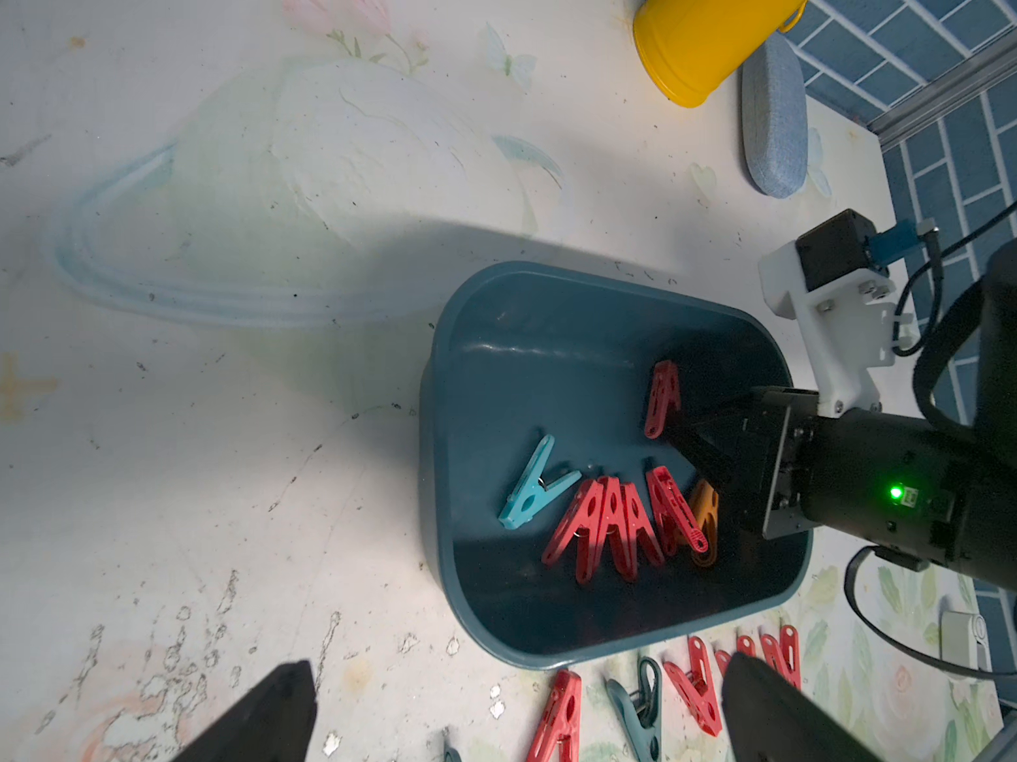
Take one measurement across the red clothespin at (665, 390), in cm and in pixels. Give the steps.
True size ≈ 4.9 cm
Endpoints: (659, 436), (670, 360)
Size in the image = sqrt((670 - 659)^2 + (436 - 360)^2) = 77 px
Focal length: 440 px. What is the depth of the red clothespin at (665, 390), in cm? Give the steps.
Distance from the camera = focal length * true size / size in the image = 440 * 4.9 / 77 = 28.0 cm
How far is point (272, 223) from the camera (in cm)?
21.5
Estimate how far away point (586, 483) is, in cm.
26.6
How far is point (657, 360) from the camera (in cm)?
30.7
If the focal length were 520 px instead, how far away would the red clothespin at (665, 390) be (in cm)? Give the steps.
Distance from the camera = focal length * true size / size in the image = 520 * 4.9 / 77 = 33.1 cm
